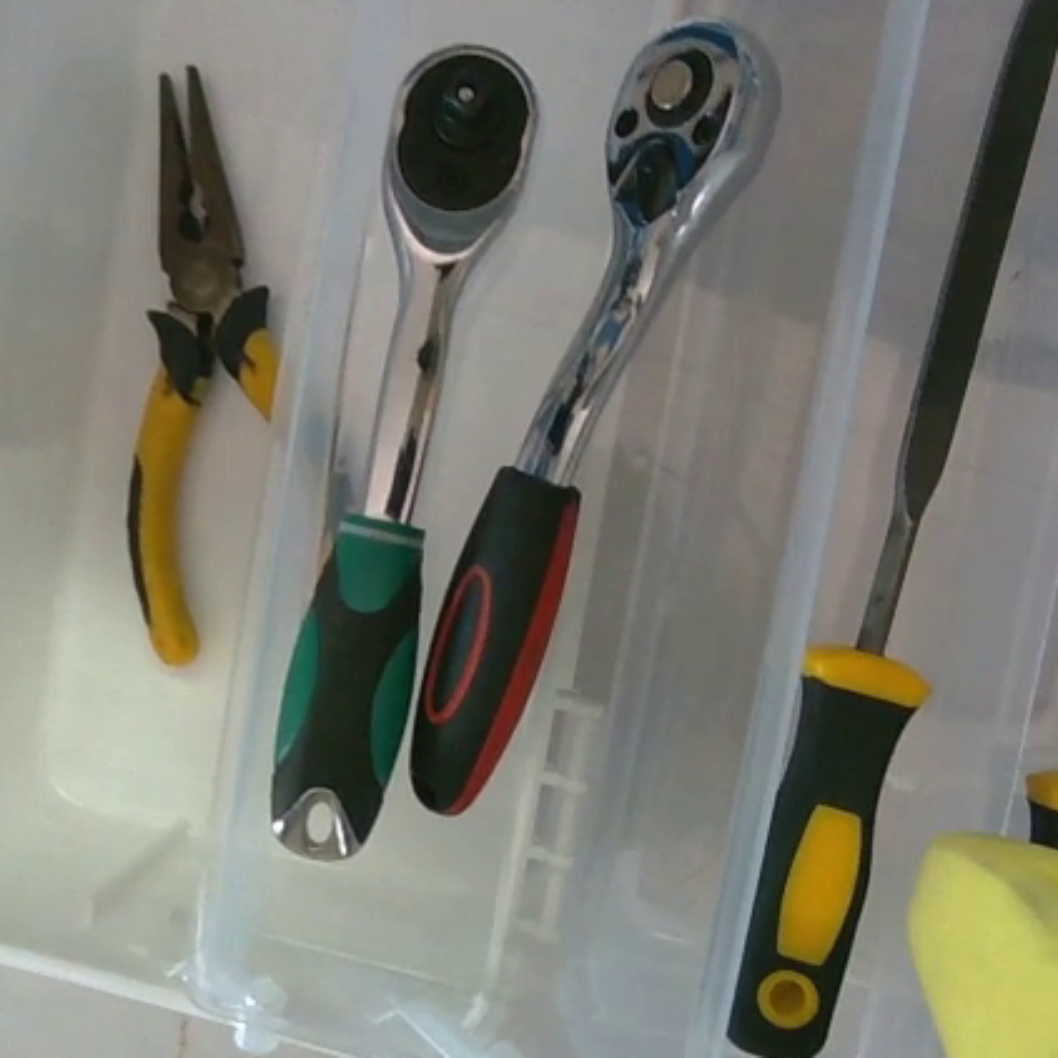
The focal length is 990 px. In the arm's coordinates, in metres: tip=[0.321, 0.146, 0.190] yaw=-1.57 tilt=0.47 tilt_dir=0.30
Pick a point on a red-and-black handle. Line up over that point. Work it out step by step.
Red-and-black handle: at (500, 605)
Where the gripper would land: (489, 708)
Gap right in the picture ~ 0.002 m
Gap up in the picture ~ 0.019 m
Picture right, in the arm's axes = (cos(yaw), sin(yaw)) = (cos(-1.57), sin(-1.57)) = (0.001, -1.000)
Picture up, in the arm's axes = (-sin(yaw), cos(yaw)) = (1.000, 0.001)
Move = gap right * picture right + gap up * picture up = 0.002 * (0.001, -1.000) + 0.019 * (1.000, 0.001) = (0.019, -0.002) m
New position = tip + move = (0.321, 0.146) + (0.019, -0.002) = (0.340, 0.144) m
Length of the move = sqrt(0.019**2 + (-0.002)**2) = 0.019 m
Lined up to begin with (within 0.02 m)? 0.019 < 0.02, so yes
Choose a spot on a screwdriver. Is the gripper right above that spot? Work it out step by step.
Screwdriver: at (861, 698)
Where the gripper would land: (489, 708)
Gap right in the picture ~ 0.055 m
Gap up in the picture ~ 0.009 m
Picture right, in the arm's axes = (cos(yaw), sin(yaw)) = (cos(-1.57), sin(-1.57)) = (0.001, -1.000)
Picture up, in the arm's axes = (-sin(yaw), cos(yaw)) = (1.000, 0.001)
Move = gap right * picture right + gap up * picture up = 0.055 * (0.001, -1.000) + 0.009 * (1.000, 0.001) = (0.009, -0.055) m
New position = tip + move = (0.321, 0.146) + (0.009, -0.055) = (0.330, 0.091) m
Length of the move = sqrt(0.009**2 + (-0.055)**2) = 0.056 m
Lined up (within 0.02 m)? 0.056 >= 0.02, so no
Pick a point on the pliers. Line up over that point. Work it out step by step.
Pliers: at (216, 322)
Where the gripper would land: (489, 708)
Gap right in the picture ~ -0.081 m
Gap up in the picture ~ 0.086 m
Picture right, in the arm's axes = (cos(yaw), sin(yaw)) = (cos(-1.57), sin(-1.57)) = (0.001, -1.000)
Picture up, in the arm's axes = (-sin(yaw), cos(yaw)) = (1.000, 0.001)
Move = gap right * picture right + gap up * picture up = -0.081 * (0.001, -1.000) + 0.086 * (1.000, 0.001) = (0.086, 0.081) m
New position = tip + move = (0.321, 0.146) + (0.086, 0.081) = (0.407, 0.227) m
Length of the move = sqrt(0.086**2 + 0.081**2) = 0.118 m
Lined up to begin with (within 0.02 m)? 0.118 >= 0.02, so no
